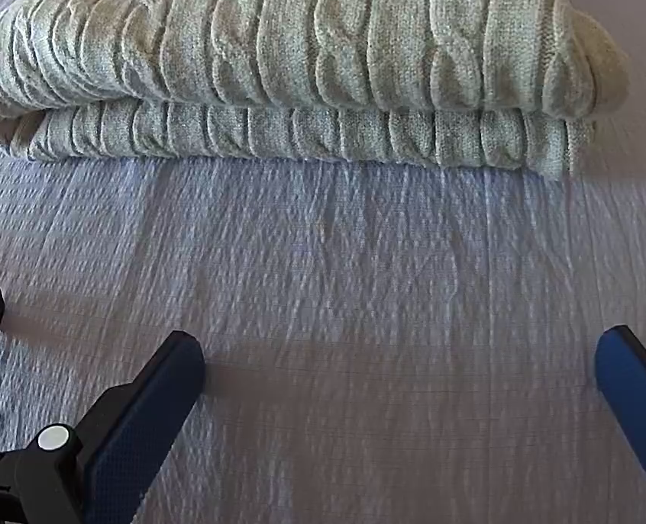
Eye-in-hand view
Say the depth of the spot at (516, 104). [centimeters] Spell it out. Answer: Ten centimetres.
Please tell me the depth of the spot at (487, 339) as seen from the camera. [centimeters] Spell it out. Answer: Twelve centimetres.
Estimate the true distance between the spot at (487, 339) and the spot at (606, 384). [centimeters] Spell it out. Answer: Three centimetres.
Say the depth of the spot at (262, 458). [centimeters] Spell it out. Answer: Eleven centimetres.
Find the depth of the spot at (510, 508). [centimeters] Spell it out. Answer: Ten centimetres.
How far back from the lens is the spot at (565, 112)? [centimeters] Spell it out. Answer: Ten centimetres.
distance camera the spot at (606, 384)
[centimeters] Spell it out. Answer: Ten centimetres.
